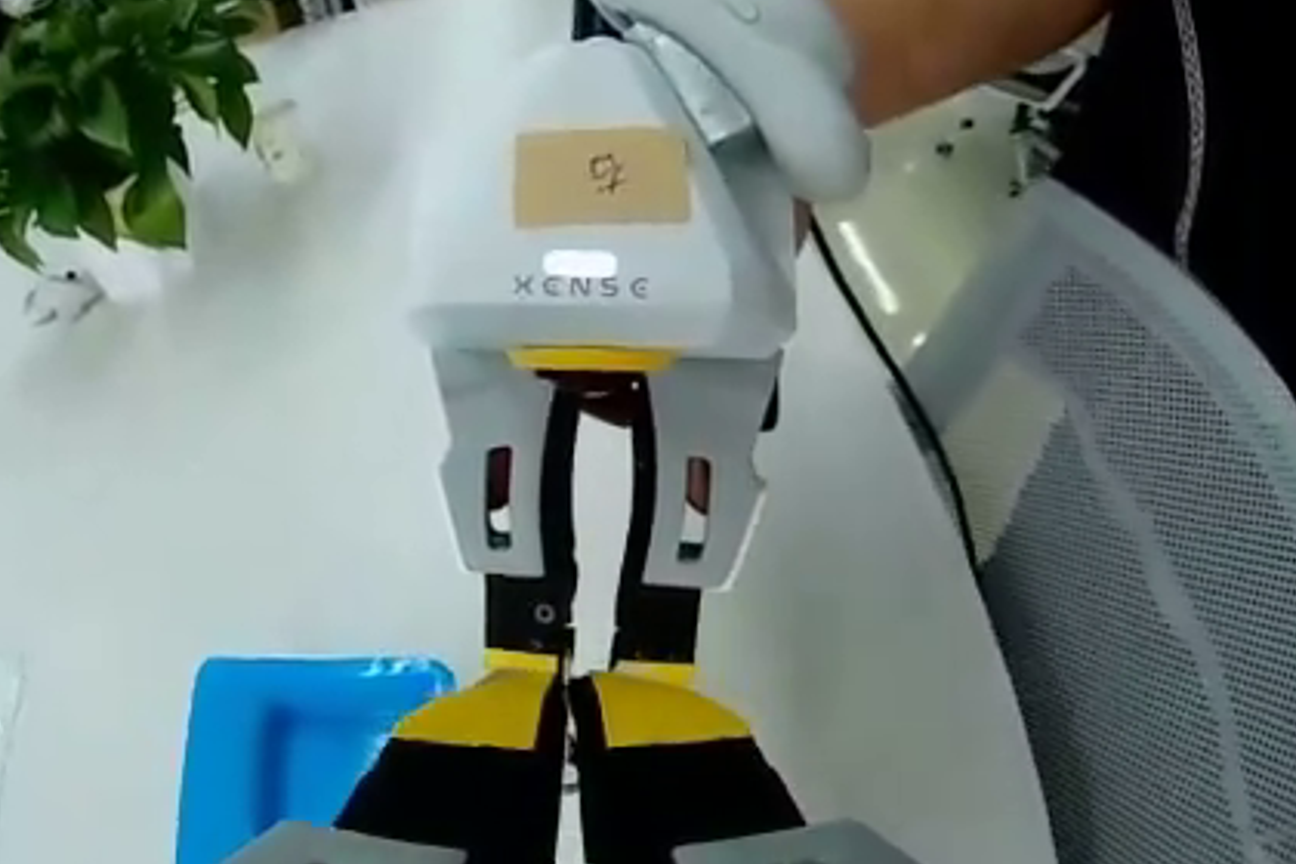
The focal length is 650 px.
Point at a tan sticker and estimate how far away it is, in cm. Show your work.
Pixel: (575, 177)
Endpoints: (515, 179), (685, 174)
Apparent span = sqrt((685 - 515)^2 + (179 - 174)^2) = 170 px
Actual span: about 2.4 cm
Depth = focal length * actual span / apparent span = 650 * 2.4 / 170 = 9.2 cm
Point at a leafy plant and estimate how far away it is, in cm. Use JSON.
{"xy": [91, 81], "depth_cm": 35.9}
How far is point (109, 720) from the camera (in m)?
0.27
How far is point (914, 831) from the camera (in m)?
0.20
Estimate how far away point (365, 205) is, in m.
0.61
